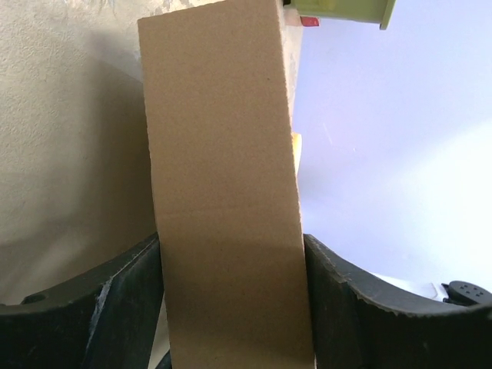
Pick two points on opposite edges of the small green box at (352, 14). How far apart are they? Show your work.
Actual size ≈ 14.4 cm
Endpoints: (300, 14), (390, 14)
Size in pixels = 390 − 300 = 90 px
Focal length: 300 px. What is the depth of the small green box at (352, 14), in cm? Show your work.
Distance from the camera = focal length × actual size ÷ size in pixels = 300 × 14.4 ÷ 90 = 48.0 cm
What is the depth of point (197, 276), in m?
0.120
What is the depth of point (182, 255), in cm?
12.1
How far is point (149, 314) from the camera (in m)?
0.114
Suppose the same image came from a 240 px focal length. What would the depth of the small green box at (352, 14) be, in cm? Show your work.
Distance from the camera = focal length × actual size ÷ size in pixels = 240 × 14.4 ÷ 90 = 38.4 cm
